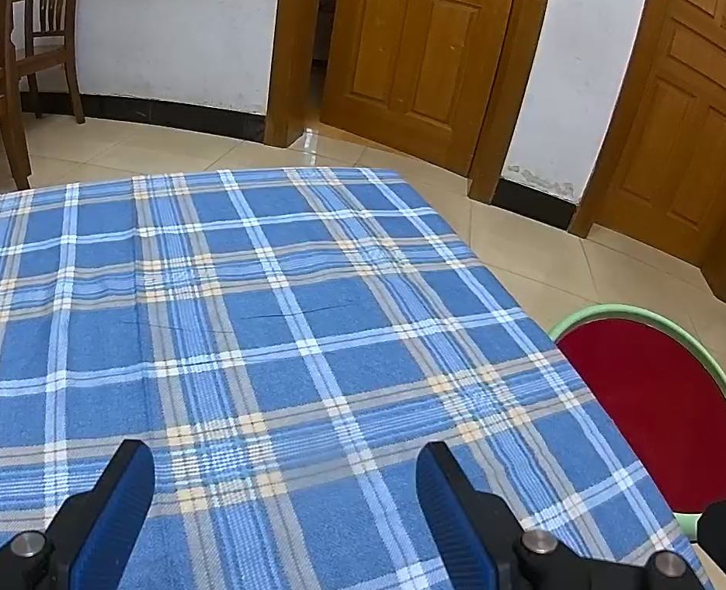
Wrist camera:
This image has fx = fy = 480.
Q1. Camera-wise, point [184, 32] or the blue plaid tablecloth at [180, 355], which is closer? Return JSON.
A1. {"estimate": "blue plaid tablecloth at [180, 355]"}

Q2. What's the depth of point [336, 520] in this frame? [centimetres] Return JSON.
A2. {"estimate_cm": 20.2}

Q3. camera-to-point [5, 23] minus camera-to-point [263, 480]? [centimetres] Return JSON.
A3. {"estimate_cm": 74.4}

